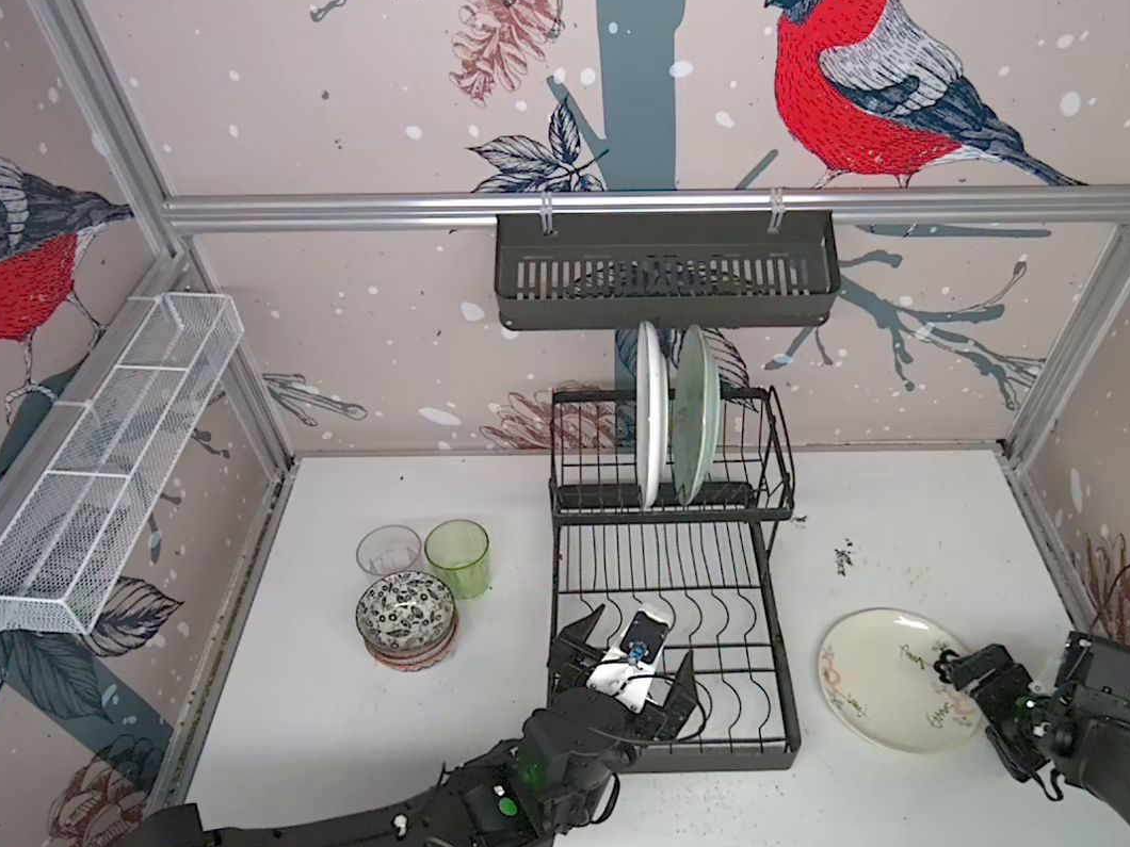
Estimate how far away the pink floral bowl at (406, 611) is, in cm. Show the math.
Real size ≈ 10.3 cm
Edges: (406, 570), (406, 652)
Apparent size = 652 - 570 = 82 px
Focal length ≈ 770 px
Distance from the camera = focal length · real size / apparent size = 770 · 10.3 / 82 = 96.7 cm
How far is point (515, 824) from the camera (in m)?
0.590
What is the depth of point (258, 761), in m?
0.918
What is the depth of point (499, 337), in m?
1.128
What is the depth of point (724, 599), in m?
1.031
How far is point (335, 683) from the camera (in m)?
0.980
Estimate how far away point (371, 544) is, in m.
1.023
